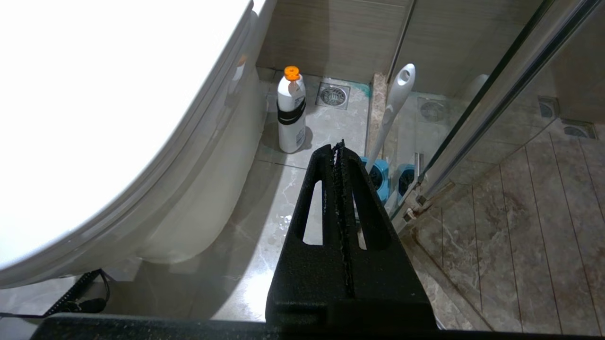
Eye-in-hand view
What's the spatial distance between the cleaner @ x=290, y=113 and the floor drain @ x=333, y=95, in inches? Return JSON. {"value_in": 12}
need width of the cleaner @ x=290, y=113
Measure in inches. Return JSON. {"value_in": 3}
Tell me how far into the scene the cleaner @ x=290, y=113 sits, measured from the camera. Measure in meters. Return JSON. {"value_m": 0.71}
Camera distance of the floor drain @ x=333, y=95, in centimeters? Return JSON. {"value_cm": 97}
